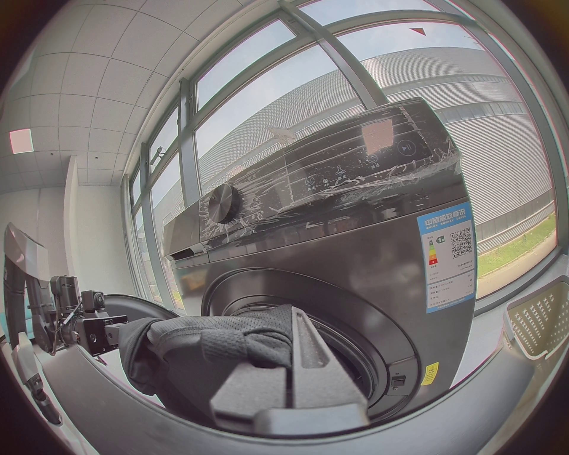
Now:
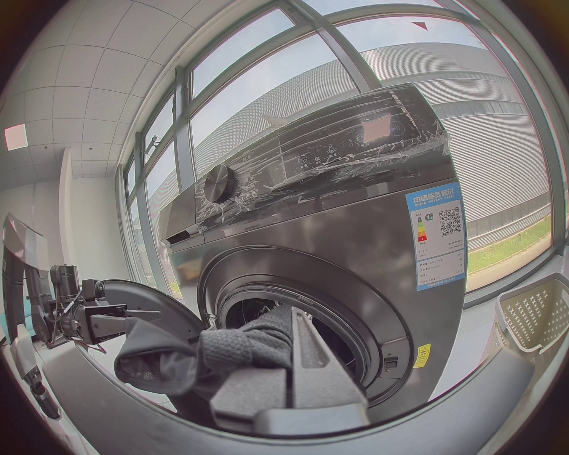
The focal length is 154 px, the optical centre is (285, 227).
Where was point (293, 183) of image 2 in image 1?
[301, 206]
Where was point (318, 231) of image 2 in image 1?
[325, 255]
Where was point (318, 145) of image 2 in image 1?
[326, 165]
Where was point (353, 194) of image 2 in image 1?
[362, 218]
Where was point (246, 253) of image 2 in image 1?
[251, 274]
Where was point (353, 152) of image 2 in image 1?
[363, 174]
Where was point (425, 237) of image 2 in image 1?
[436, 260]
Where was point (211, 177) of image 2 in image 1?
[215, 196]
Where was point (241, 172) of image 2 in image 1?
[246, 193]
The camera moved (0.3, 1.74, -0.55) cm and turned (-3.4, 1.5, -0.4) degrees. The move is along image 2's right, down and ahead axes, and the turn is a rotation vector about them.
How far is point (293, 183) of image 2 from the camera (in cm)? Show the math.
Match in image 1: (301, 206)
Lens distortion: small
Without the rotation = (301, 206) rotated by (3.4, -1.5, 0.4) degrees = (297, 197)
Parallax in y = 197 − 183 = 14 px
Pixels from centre = 197 − 227 = -30 px
Depth = (focal length × move down − pixels from centre × move ahead) / parallax = (154 × 1.74 − (-30) × (-0.55)) / 14 = (267.96 − 16.5) / 14 = 251.46 / 14 = 18.0 cm
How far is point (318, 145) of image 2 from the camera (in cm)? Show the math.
Match in image 1: (326, 165)
Lens distortion: too large to triangulate
Estimated depth ≈ 15.7 cm
